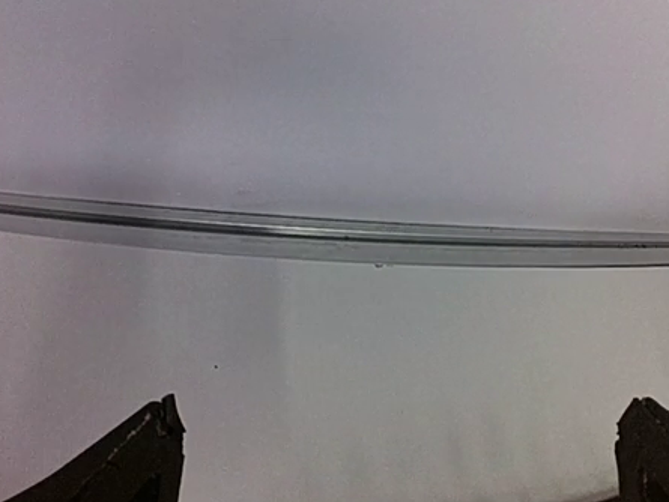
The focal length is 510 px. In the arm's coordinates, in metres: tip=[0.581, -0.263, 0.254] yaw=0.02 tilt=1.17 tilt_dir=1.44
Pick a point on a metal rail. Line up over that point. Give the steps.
Metal rail: at (139, 226)
Going straight down, the gripper lands at: (265, 498)
Gap right in the image ≈ -0.122 m
Gap up in the image ≈ 0.182 m
Image right, in the arm's axes = (cos(yaw), sin(yaw)) = (cos(0.02), sin(0.02)) = (1.000, 0.020)
Image up, in the arm's axes = (-sin(yaw), cos(yaw)) = (-0.020, 1.000)
Move = gap right · image right + gap up · image up = -0.122 · (1.000, 0.020) + 0.182 · (-0.020, 1.000) = (-0.126, 0.180) m
New position = tip + move = (0.581, -0.263) + (-0.126, 0.180) = (0.455, -0.083) m
Length of the move = √((-0.126)² + 0.180²) = 0.220 m
Lined up already (within 0.02 m)? 0.220 ≥ 0.02, so no
